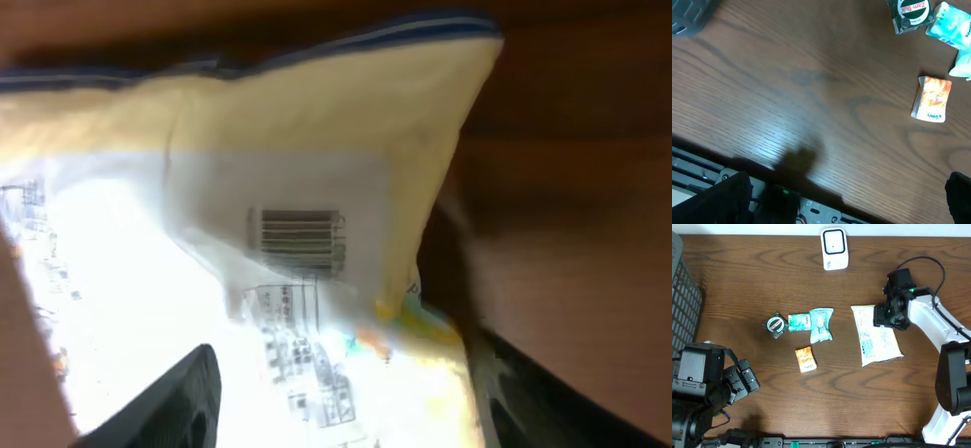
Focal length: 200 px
L/R offset to the black frame rail seen at (683, 168): Left by 9.6 inches.
the black frame rail seen at (683, 168) distance along gripper axis: 6.3 inches.
